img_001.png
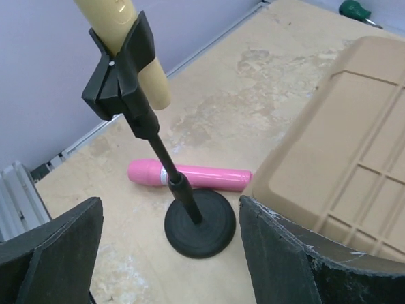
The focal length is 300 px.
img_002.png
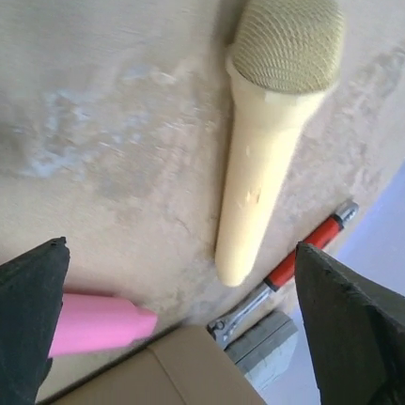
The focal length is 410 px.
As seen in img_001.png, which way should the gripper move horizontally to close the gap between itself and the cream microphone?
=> Left
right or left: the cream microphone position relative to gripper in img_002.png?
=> Right
